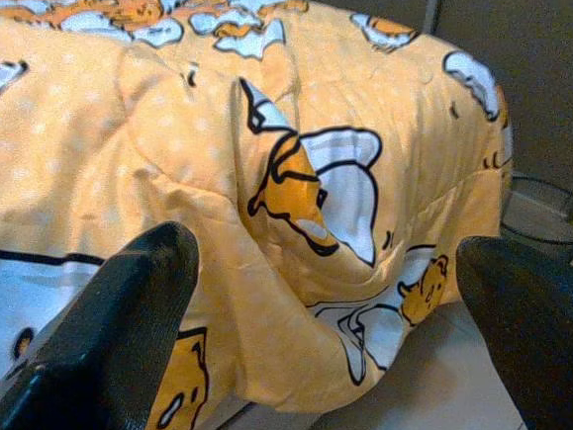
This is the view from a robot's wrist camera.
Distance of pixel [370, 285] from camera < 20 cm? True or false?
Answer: False.
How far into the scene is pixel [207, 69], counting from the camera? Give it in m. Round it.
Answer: ~0.39 m.
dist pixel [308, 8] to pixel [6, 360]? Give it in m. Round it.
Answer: ~0.74 m.
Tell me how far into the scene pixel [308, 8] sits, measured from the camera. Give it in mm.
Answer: ~774 mm.
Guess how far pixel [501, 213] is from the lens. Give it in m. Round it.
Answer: ~0.66 m.
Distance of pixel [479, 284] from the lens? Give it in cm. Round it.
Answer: ~9 cm.
